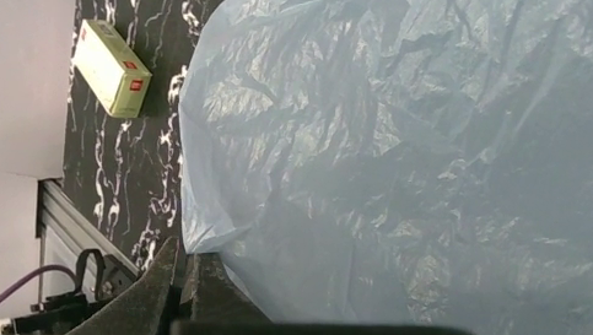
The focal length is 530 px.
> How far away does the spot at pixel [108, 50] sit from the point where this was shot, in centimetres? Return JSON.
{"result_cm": 52}
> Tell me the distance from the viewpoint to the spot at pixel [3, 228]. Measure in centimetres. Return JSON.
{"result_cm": 73}
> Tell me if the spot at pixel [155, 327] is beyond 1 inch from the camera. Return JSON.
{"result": true}
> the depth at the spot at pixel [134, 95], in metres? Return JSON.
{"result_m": 0.53}
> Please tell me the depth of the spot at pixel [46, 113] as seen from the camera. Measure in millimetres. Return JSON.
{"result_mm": 721}
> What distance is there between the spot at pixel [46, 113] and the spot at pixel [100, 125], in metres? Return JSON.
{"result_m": 0.16}
